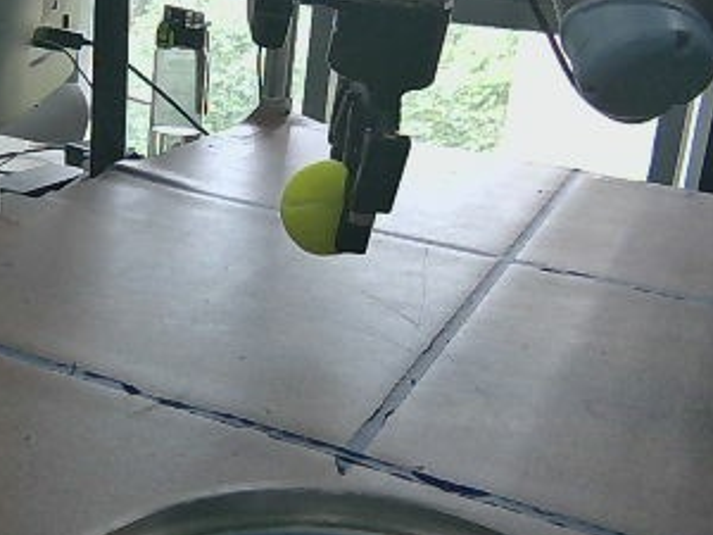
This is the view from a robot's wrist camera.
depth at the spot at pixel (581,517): 57.8 centimetres
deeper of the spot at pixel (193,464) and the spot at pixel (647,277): The spot at pixel (647,277)
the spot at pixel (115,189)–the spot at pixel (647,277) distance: 48.4 centimetres
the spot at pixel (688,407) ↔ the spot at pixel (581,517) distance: 17.6 centimetres
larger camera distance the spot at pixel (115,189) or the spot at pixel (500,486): The spot at pixel (115,189)
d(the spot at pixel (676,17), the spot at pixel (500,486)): 26.8 centimetres
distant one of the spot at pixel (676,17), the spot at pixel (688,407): The spot at pixel (688,407)
